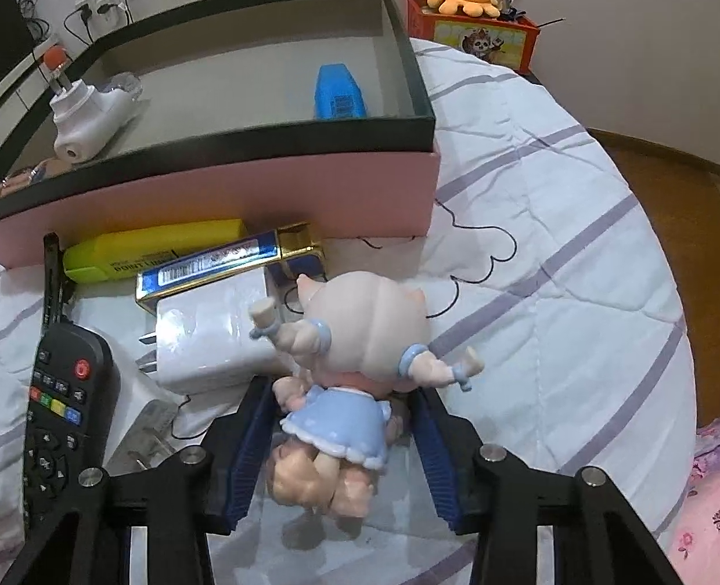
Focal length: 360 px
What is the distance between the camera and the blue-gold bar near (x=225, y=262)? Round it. 13 centimeters
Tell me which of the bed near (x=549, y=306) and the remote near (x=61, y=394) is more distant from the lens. the bed
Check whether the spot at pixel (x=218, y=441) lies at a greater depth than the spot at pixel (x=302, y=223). no
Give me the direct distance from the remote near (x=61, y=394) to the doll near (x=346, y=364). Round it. 10 centimeters
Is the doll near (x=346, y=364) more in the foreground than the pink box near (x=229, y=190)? yes
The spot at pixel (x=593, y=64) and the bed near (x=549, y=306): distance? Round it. 140 centimeters
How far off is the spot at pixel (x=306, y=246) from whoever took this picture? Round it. 13 centimeters
